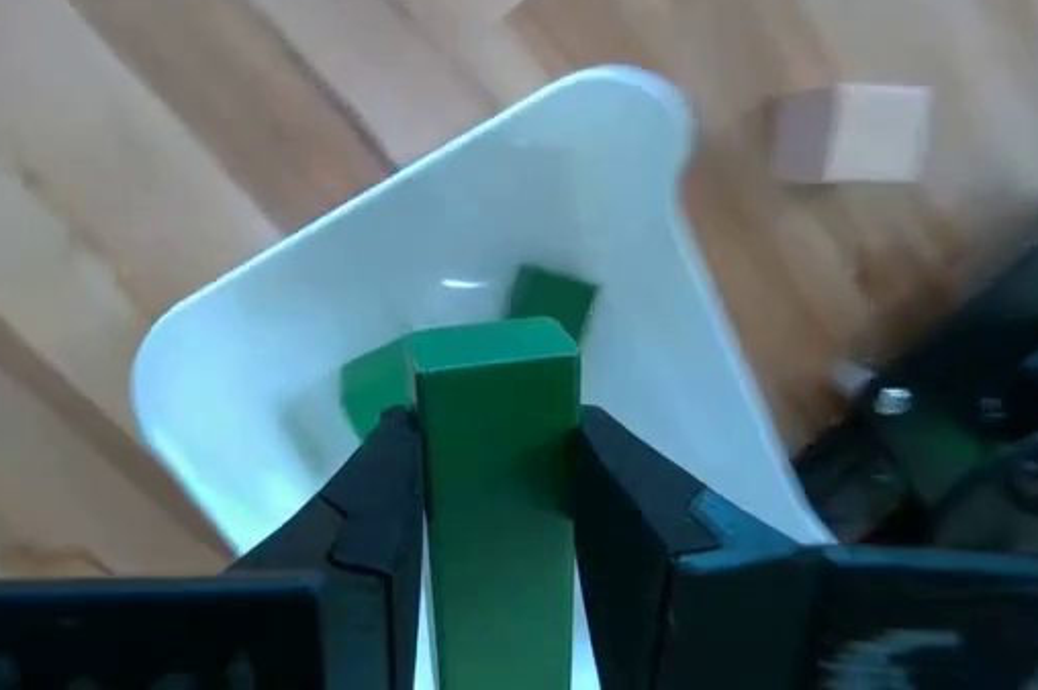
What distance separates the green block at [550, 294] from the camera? 22 cm
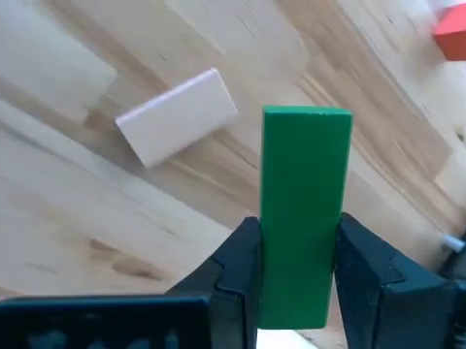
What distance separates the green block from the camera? 8 cm
